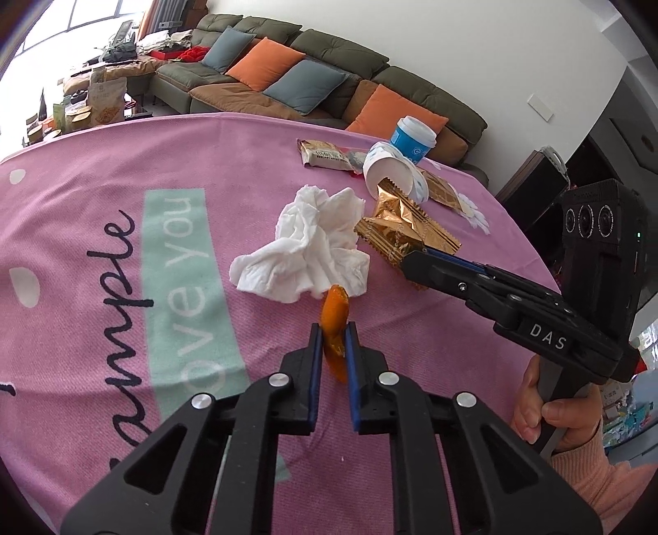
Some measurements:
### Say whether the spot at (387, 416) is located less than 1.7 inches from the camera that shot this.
Nope

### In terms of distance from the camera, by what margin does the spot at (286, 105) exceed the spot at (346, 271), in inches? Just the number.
41.5

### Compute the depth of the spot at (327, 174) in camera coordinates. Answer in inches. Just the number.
9.8

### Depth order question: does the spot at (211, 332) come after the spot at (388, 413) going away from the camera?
Yep

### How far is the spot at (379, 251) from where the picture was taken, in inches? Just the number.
6.2

